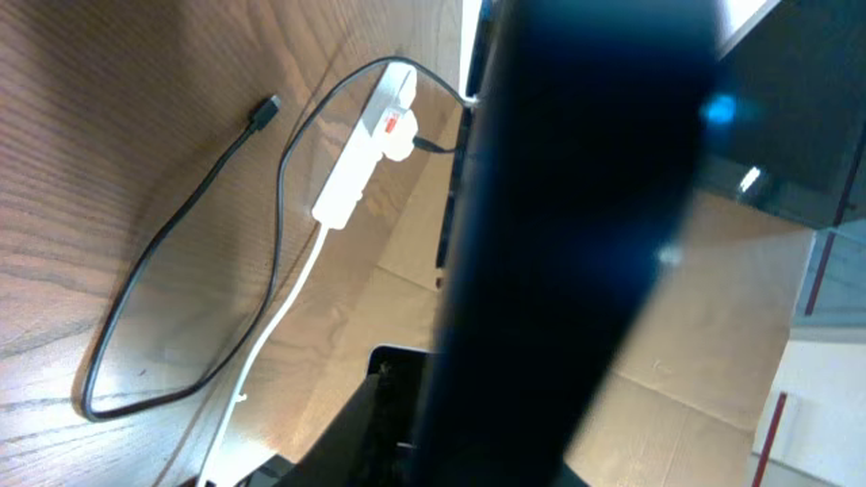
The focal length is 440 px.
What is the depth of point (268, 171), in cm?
35.6
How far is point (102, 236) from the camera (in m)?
0.228
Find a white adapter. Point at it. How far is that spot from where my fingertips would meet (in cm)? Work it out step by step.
Where the fingertips would meet: pixel (432, 399), depth: about 9.5 cm
White adapter: pixel (386, 127), depth: about 46.8 cm
Forward = object depth - fingertip depth = 46.8 - 9.5 = 37.3 cm
Right of the fingertips: about -5.2 cm
Down from the fingertips: about -15.7 cm
Straight-line distance = sqrt(forward^2 + right^2 + down^2) = sqrt(37.3^2 + (-5.2)^2 + (-15.7)^2) = 40.8 cm
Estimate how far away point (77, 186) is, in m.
0.203
